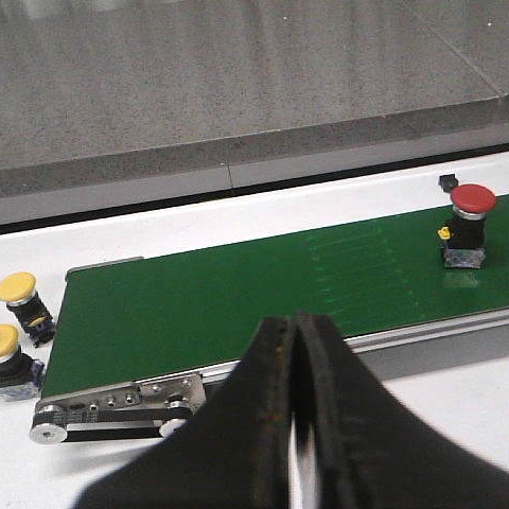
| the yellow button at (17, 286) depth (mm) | 514 |
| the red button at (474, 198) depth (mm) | 456 |
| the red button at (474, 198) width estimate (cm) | 3.7 |
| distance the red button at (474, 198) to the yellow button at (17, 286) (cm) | 44.1 |
